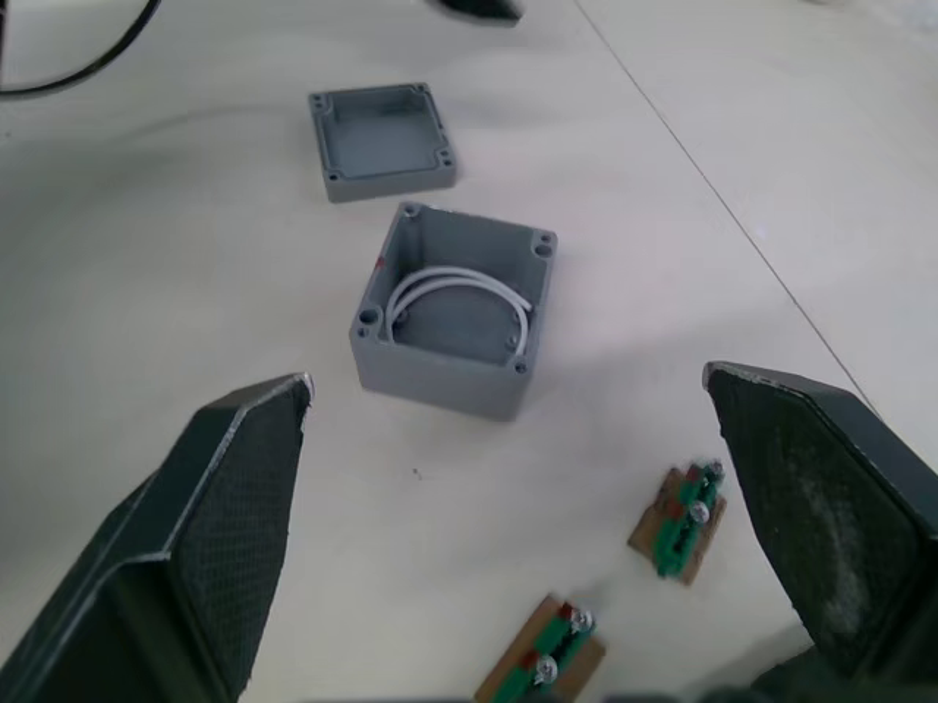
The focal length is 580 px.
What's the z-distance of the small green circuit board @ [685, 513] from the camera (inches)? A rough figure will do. 8 in.
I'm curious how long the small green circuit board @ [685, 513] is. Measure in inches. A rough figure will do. 2 in.
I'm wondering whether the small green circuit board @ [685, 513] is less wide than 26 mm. Yes.
